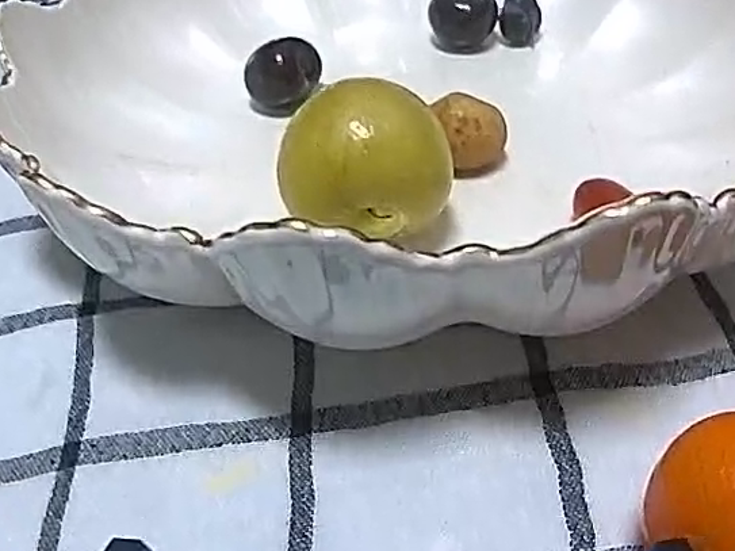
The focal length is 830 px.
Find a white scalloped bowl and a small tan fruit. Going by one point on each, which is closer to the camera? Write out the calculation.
White scalloped bowl: at (406, 297), depth ≈ 16.3 cm
Small tan fruit: at (471, 131), depth ≈ 25.3 cm
Compare the depths: 16.3 < 25.3
Answer: white scalloped bowl
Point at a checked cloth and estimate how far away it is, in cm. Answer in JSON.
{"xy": [270, 473], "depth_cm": 19.6}
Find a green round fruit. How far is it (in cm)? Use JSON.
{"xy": [362, 168], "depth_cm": 21.2}
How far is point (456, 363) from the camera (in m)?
0.218
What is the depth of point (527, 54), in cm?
32.7
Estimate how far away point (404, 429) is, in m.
0.205
